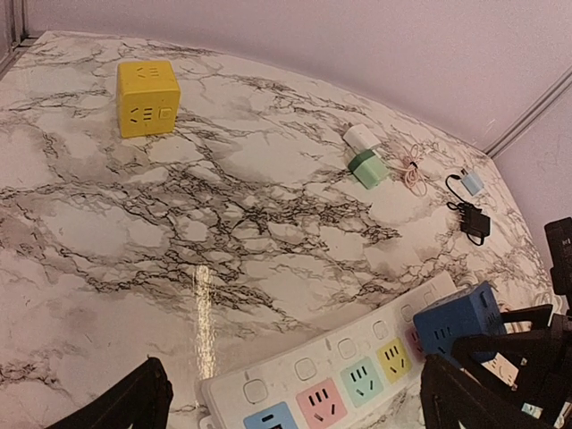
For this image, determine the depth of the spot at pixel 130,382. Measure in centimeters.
Somewhere near 7.3 cm.

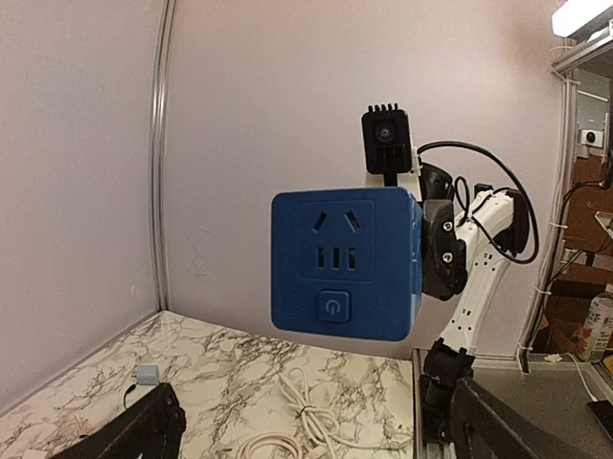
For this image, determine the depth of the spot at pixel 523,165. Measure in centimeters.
Somewhere near 59.7 cm.

